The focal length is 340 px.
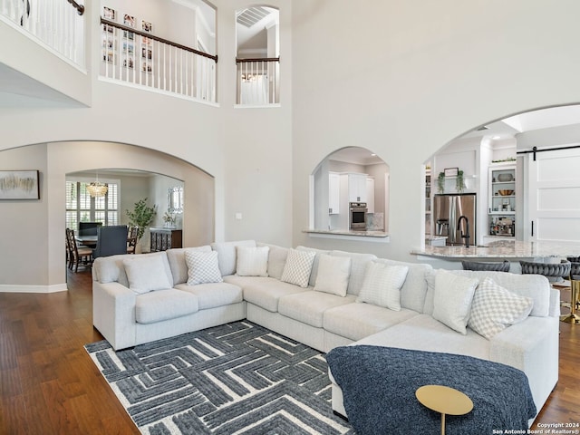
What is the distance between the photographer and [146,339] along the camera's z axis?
353cm

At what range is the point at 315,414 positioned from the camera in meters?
2.31

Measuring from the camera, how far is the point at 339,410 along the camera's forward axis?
89.1 inches

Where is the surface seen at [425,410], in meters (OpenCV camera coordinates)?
(0.68, 0.97, 1.70)

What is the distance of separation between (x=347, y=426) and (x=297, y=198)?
462 centimetres

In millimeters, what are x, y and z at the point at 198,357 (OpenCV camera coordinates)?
(-860, 1322, 3215)

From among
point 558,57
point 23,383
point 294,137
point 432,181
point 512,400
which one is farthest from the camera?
point 432,181

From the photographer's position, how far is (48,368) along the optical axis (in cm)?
301

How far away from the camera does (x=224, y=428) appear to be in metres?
2.17

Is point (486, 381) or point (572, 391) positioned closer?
point (486, 381)

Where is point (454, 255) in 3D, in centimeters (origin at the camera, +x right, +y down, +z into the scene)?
(195, 45, 405)

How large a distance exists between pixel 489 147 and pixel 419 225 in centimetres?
419

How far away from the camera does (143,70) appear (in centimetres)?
682

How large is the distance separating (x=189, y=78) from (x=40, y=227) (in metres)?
3.90

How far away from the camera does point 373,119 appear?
5.20m

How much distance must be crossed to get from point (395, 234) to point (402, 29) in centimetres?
290

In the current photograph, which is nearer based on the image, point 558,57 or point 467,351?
point 467,351

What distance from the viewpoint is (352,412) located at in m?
2.05

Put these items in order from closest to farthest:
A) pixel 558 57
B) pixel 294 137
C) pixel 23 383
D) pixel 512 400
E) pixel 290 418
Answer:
pixel 512 400 → pixel 290 418 → pixel 23 383 → pixel 558 57 → pixel 294 137

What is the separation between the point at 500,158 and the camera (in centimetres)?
752

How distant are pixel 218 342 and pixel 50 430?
1615 millimetres

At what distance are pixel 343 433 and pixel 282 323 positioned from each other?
5.39ft

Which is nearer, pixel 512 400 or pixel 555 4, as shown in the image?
pixel 512 400
